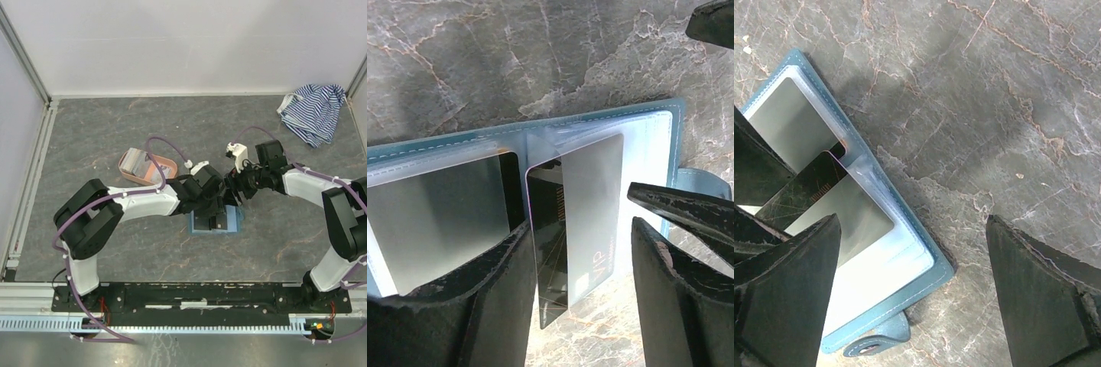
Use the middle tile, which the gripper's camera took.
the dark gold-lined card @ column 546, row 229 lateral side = left
